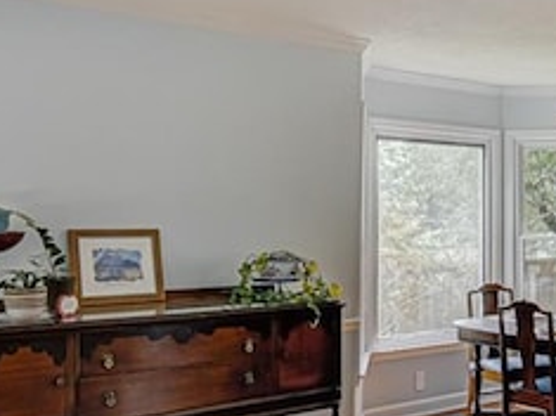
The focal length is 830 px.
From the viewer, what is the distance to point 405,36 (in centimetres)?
453

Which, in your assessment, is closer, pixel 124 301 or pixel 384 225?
pixel 124 301

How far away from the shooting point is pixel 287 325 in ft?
12.6

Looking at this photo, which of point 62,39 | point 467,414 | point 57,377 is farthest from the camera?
point 467,414

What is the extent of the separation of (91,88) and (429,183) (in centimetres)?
283

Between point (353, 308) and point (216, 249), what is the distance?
0.95m

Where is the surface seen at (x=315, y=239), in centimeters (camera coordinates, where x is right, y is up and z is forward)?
(22, -18, 456)

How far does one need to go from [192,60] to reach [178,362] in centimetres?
152

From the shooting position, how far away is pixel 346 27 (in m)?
4.35

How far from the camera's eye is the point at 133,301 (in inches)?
152

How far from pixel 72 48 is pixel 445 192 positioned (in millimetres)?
3113

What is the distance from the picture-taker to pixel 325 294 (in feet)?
13.2

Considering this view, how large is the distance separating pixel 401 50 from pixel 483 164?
1626 millimetres

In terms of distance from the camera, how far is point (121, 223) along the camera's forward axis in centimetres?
395

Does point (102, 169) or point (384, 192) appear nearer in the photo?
point (102, 169)

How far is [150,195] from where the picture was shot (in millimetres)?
4035

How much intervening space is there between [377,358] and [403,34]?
2.25 metres

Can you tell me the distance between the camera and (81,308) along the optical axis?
3637mm

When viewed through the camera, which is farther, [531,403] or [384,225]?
[384,225]

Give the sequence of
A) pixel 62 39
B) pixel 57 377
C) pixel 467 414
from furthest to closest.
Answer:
pixel 467 414 → pixel 62 39 → pixel 57 377

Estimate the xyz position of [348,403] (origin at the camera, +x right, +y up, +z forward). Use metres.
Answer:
(0.41, -1.12, 4.71)

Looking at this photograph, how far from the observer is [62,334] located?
3.26m

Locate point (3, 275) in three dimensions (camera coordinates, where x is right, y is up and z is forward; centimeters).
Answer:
(-115, -29, 365)
